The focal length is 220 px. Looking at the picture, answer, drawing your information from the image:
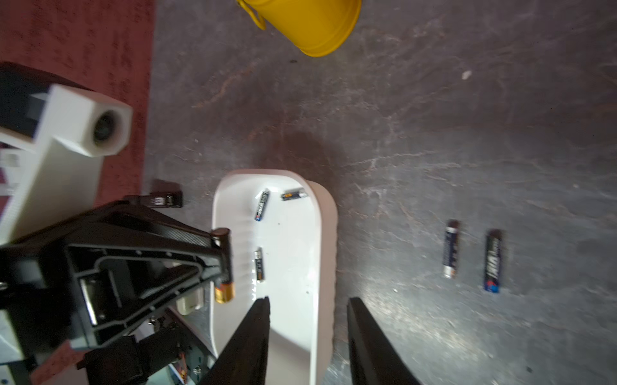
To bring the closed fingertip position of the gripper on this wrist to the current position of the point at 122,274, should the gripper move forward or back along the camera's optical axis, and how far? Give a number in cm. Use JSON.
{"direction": "forward", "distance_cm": 3.7}

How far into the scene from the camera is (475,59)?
0.188m

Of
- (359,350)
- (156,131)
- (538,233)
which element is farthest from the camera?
(156,131)

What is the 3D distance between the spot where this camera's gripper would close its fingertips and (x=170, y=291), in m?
0.097

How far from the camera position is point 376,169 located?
9.24 inches

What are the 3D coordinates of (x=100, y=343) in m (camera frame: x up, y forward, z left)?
(-0.084, 0.125, 0.118)

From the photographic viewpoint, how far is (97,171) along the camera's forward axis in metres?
0.145

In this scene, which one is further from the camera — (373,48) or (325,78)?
(325,78)

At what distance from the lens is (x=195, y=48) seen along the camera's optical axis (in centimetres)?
43.0

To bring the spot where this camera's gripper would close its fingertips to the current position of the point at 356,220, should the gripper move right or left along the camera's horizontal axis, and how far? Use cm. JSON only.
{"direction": "right", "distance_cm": 5.9}

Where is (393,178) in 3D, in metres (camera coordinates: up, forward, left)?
(0.009, 0.225, -0.093)

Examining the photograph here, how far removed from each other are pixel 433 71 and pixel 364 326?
0.222 metres

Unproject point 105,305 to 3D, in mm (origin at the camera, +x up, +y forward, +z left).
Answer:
(-64, 126, 116)

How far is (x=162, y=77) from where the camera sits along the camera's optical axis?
0.506 m

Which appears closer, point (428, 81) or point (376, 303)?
point (428, 81)

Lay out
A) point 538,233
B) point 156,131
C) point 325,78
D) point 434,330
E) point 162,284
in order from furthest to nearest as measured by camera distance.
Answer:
point 156,131 > point 325,78 > point 434,330 > point 538,233 > point 162,284

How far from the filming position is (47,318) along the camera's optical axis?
0.374ft

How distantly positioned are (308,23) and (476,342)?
0.319 meters

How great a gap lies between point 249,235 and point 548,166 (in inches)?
12.82

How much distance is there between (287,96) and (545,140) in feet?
0.866

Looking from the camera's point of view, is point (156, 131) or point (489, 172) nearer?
point (489, 172)

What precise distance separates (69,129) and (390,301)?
279 millimetres

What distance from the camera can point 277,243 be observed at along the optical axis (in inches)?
12.10

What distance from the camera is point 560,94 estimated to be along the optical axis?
0.161 meters

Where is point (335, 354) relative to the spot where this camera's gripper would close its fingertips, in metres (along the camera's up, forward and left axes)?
(-0.137, 0.166, -0.037)

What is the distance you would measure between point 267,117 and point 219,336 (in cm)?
29.2

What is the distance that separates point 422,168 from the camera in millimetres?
211
